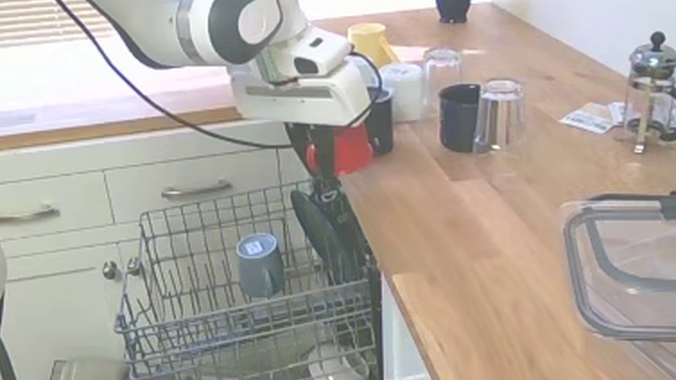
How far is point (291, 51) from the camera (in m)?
0.84
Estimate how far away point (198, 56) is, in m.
0.77
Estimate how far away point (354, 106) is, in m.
0.85
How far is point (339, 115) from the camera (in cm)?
87.3
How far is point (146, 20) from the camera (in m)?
0.79
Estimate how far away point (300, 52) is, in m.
0.84
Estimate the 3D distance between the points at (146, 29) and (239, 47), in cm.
11.8
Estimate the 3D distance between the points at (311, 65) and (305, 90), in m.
0.06
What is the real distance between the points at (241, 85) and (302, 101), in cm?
9.8
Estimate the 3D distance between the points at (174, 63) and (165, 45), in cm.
3.2
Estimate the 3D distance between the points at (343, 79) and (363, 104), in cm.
4.6
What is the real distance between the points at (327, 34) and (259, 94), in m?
0.13
